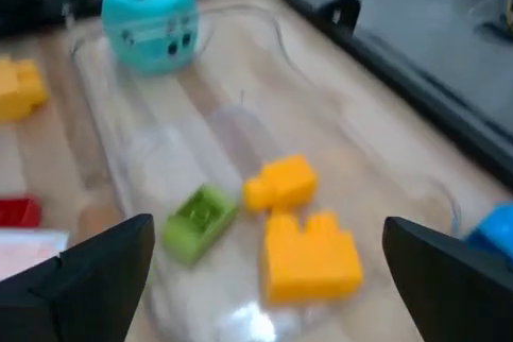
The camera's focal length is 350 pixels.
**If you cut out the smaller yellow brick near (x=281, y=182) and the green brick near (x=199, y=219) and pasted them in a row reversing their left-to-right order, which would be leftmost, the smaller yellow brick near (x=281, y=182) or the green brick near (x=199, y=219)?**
the smaller yellow brick

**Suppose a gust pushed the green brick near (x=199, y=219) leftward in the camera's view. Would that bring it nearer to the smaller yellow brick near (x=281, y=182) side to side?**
no

